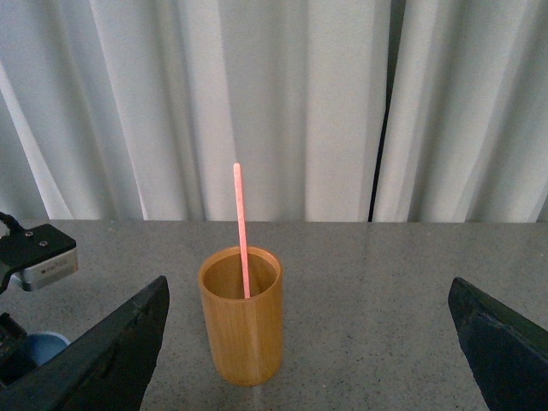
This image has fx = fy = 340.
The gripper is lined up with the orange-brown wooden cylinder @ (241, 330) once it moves 3.8 cm to the left and 18.2 cm down.
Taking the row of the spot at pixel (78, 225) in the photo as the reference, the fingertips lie below it.
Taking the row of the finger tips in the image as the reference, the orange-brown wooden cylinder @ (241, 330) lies below it.
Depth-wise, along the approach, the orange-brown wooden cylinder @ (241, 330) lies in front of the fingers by 13.9 cm.
